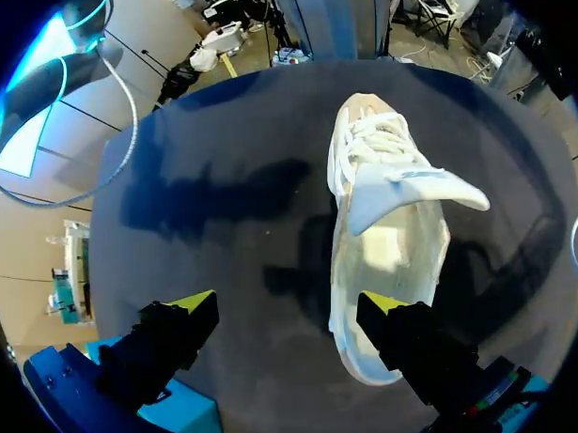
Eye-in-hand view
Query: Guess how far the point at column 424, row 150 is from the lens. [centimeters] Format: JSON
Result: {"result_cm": 20.9}
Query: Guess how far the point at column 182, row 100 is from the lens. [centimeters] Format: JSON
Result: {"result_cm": 35.9}
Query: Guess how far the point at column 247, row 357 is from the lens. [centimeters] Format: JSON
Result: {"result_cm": 23.5}
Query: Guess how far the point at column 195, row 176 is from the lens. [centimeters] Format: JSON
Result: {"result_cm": 30.3}
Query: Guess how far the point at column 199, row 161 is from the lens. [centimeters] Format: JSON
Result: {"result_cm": 30.6}
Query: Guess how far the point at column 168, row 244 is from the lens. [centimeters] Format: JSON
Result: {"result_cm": 30.3}
